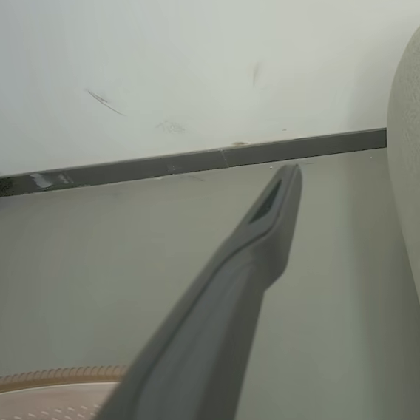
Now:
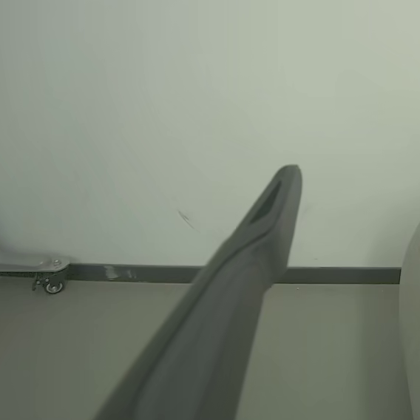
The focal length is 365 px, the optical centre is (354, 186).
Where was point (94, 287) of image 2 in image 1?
[26, 201]
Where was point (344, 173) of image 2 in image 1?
[297, 1]
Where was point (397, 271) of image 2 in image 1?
[382, 133]
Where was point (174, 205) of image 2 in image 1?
[81, 83]
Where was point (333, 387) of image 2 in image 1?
[322, 274]
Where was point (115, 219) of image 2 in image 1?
[17, 114]
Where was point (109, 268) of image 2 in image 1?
[36, 177]
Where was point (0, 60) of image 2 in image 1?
out of view
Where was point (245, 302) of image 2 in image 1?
on the gripper
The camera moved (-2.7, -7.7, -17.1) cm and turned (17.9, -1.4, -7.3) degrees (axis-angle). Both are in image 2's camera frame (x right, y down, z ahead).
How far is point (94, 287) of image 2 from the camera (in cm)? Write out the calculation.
In image 1: (26, 201)
Lens distortion: too large to triangulate
Estimated depth ~ 88.2 cm
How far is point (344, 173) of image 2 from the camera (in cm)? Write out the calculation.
In image 1: (297, 1)
Lens distortion: small
Without the rotation = (297, 1) rotated by (-17.9, 1.4, 7.3) degrees = (326, 124)
Parallax in y = 124 - 173 = -49 px
Pixels from centre = 124 - 186 = -62 px
Depth = (focal length * move down - pixels from centre * move ahead) / parallax = (365 * (-7.7) - (-62) * (-17.1)) / (-49) = (-2810.5 - 1060.2) / (-49) = -3870.7 / (-49) = 79.0 cm
